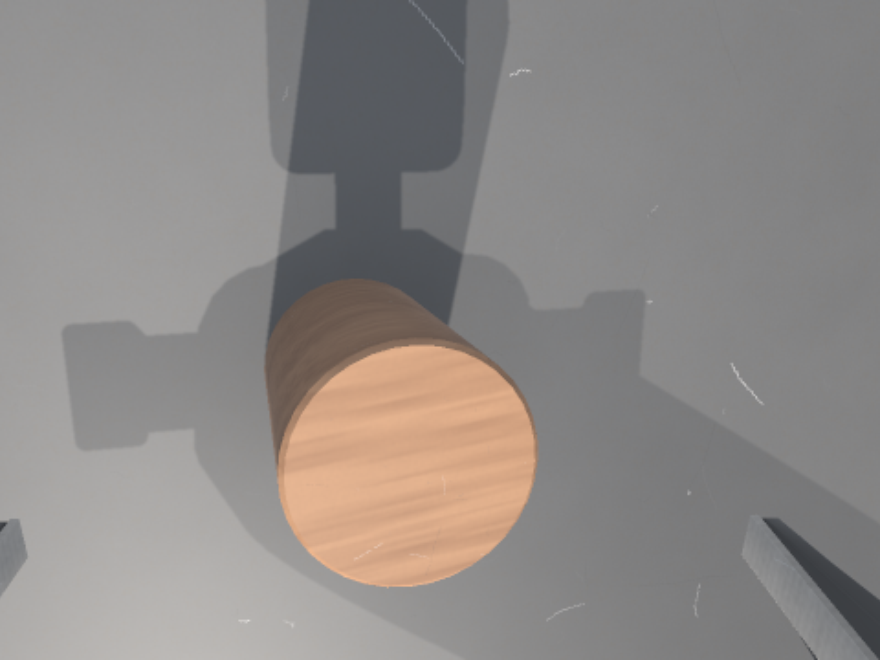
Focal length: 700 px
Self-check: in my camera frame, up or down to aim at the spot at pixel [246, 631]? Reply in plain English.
Move down in the image.
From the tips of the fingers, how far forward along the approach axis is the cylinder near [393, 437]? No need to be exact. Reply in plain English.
0.02 m in the pointing direction.
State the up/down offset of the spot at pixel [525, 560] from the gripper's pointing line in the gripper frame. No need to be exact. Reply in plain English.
About 0.07 m down.
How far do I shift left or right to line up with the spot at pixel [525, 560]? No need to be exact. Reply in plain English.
Something like 0.04 m right.
